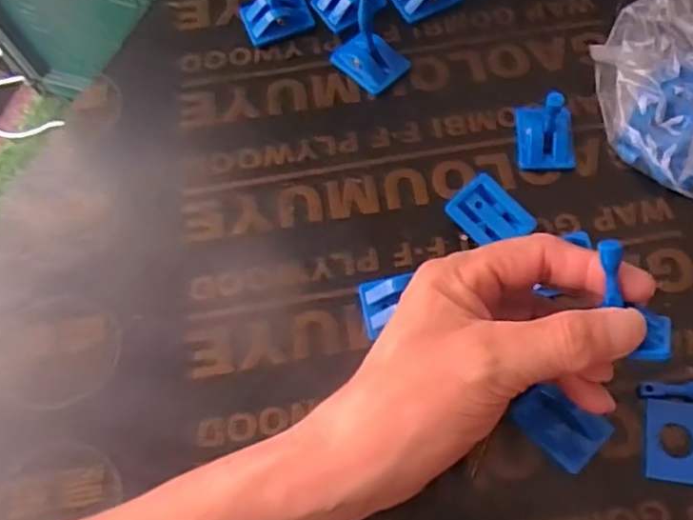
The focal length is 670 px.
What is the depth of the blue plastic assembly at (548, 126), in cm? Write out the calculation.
Endpoints: (552, 91), (551, 171)
True size ≈ 4.8 cm
Size in the image = √((552 − 551)² + (171 − 91)²) = 80 px
Depth = focal length × true size ÷ size in the image = 670 × 4.8 ÷ 80 = 40.2 cm
